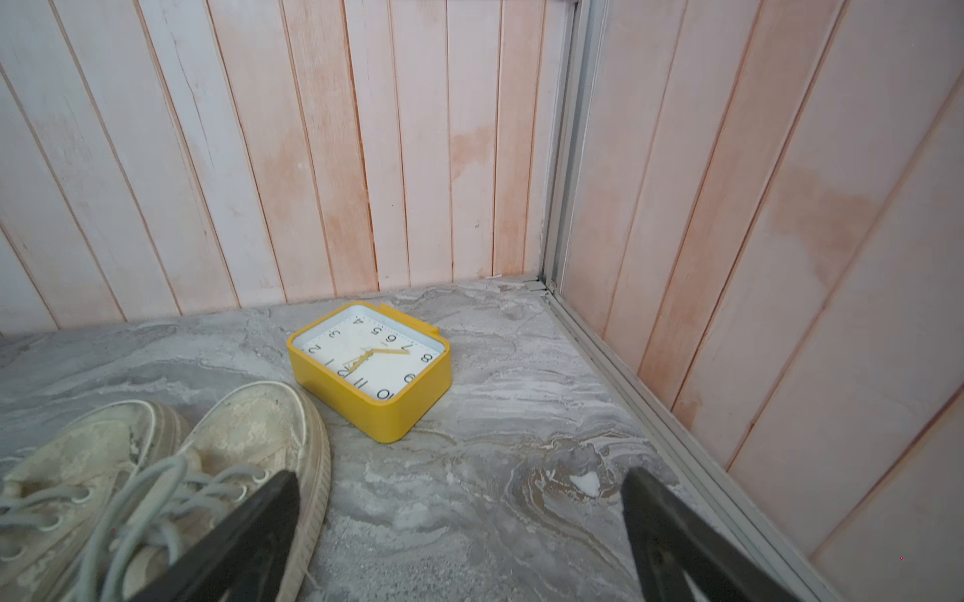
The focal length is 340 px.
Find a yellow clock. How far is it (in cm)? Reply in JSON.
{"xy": [369, 358], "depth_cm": 31.7}
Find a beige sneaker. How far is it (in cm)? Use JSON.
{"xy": [62, 485], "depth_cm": 19.7}
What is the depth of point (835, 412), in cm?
22.0
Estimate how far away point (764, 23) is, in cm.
24.1
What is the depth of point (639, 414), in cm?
31.9
